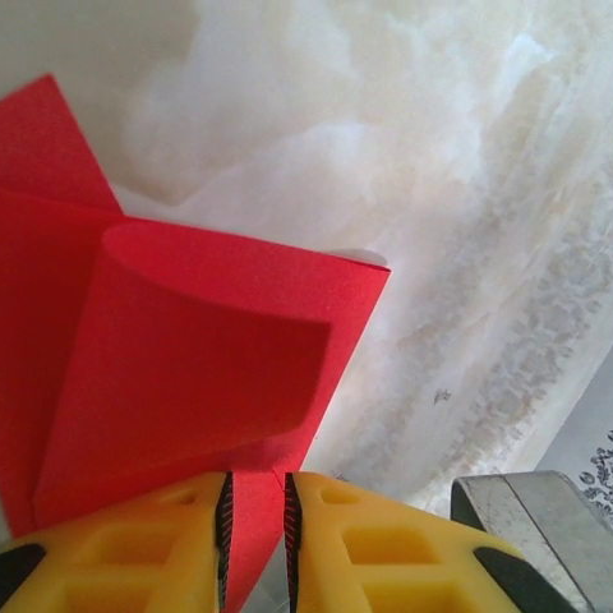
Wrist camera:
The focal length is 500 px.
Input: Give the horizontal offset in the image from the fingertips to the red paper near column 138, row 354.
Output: 15 mm to the left
